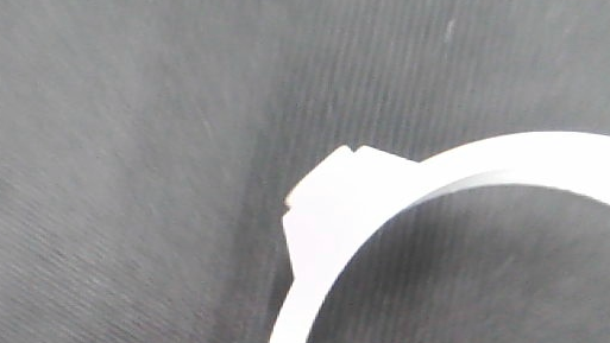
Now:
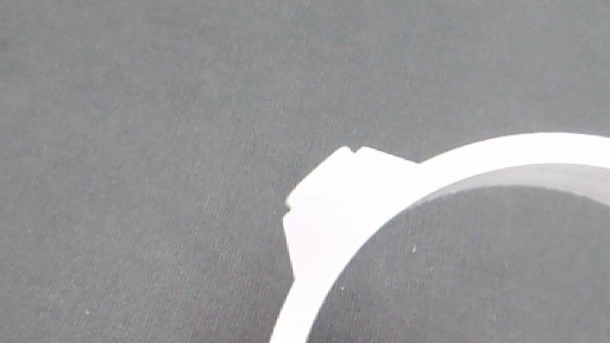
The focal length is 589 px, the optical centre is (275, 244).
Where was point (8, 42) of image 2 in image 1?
out of view
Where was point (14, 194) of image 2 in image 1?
out of view
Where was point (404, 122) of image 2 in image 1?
out of view
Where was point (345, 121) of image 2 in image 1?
out of view
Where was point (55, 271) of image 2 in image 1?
out of view
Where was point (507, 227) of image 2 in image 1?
out of view
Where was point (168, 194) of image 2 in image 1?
out of view
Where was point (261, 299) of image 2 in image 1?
[251, 64]
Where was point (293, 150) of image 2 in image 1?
out of view
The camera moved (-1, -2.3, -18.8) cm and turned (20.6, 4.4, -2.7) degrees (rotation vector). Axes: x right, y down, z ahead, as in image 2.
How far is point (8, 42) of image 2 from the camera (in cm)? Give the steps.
In image 1: out of view, so can't triangulate
Depth ≈ 43.1 cm
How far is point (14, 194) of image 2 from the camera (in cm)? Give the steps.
In image 1: out of view, so can't triangulate
Depth ≈ 37.3 cm
